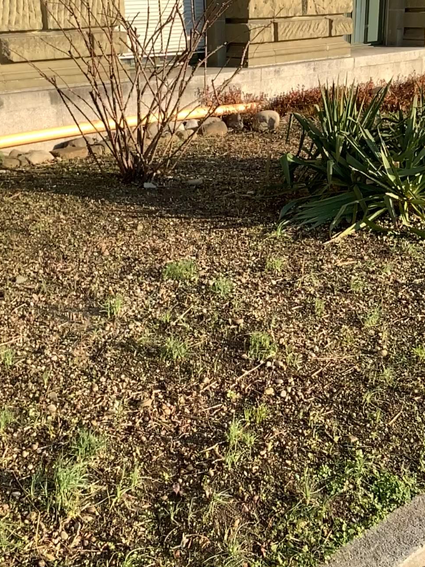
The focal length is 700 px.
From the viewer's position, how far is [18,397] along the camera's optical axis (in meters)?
2.62

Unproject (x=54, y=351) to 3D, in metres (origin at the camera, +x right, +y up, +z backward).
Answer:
(-0.67, -0.29, -2.98)

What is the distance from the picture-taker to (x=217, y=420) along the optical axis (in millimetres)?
2521

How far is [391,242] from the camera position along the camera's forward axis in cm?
410

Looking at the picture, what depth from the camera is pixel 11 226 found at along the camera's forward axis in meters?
4.41

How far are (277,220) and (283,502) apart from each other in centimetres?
265

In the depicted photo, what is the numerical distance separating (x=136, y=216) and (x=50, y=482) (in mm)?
2679

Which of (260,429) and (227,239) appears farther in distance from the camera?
(227,239)

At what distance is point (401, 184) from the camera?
4521 millimetres

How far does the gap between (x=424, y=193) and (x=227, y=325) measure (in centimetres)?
206

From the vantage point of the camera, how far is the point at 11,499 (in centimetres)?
210

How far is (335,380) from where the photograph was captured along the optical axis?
277 centimetres

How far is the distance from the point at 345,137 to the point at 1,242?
237 centimetres

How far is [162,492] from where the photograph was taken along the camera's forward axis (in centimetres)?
215

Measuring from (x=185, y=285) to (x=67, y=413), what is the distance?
122 cm

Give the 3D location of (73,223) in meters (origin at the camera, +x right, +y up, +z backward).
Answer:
(-0.90, 0.39, -4.50)

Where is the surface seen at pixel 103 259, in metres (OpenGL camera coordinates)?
(-0.62, 0.14, -3.94)

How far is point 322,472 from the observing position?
2236mm

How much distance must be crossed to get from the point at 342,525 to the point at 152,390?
0.95m
